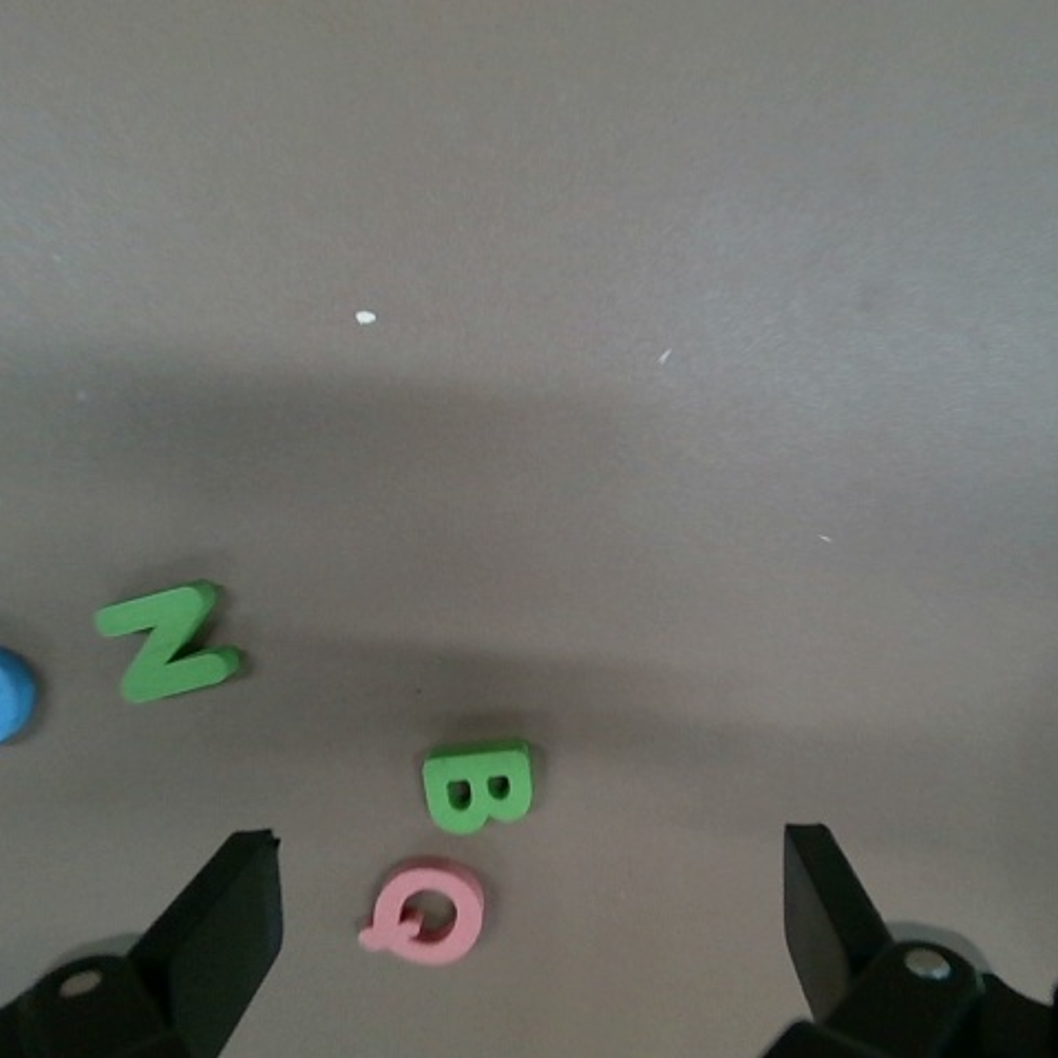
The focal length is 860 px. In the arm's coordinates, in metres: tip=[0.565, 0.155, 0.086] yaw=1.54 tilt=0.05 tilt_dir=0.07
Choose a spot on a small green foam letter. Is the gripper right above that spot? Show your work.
Small green foam letter: at (478, 783)
Where the gripper would land: (547, 682)
Offset right in the image: about -0.020 m
Offset up in the image: about -0.027 m
Image right, in the arm's axes = (cos(yaw), sin(yaw)) = (cos(1.54), sin(1.54)) = (0.031, 1.000)
Image up, in the arm's axes = (-sin(yaw), cos(yaw)) = (-1.000, 0.031)
Move = offset right * image right + offset up * image up = -0.020 * (0.031, 1.000) + (-0.027) * (-1.000, 0.031) = (0.026, -0.021) m
Target = tip + move = (0.565, 0.155) + (0.026, -0.021) = (0.591, 0.134) m
Distance to move = sqrt(0.026^2 + (-0.021)^2) = 0.033 m
Lined up (within 0.02 m)? 0.033 >= 0.02, so no
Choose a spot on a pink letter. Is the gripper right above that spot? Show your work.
Pink letter: at (394, 930)
Where the gripper would land: (547, 682)
Offset right in the image: about -0.048 m
Offset up in the image: about -0.077 m
Image right, in the arm's axes = (cos(yaw), sin(yaw)) = (cos(1.54), sin(1.54)) = (0.031, 1.000)
Image up, in the arm's axes = (-sin(yaw), cos(yaw)) = (-1.000, 0.031)
Move = offset right * image right + offset up * image up = -0.048 * (0.031, 1.000) + (-0.077) * (-1.000, 0.031) = (0.076, -0.050) m
Target = tip + move = (0.565, 0.155) + (0.076, -0.050) = (0.641, 0.105) m
Distance to move = sqrt(0.076^2 + (-0.050)^2) = 0.091 m
Lined up (within 0.02 m)? 0.091 >= 0.02, so no
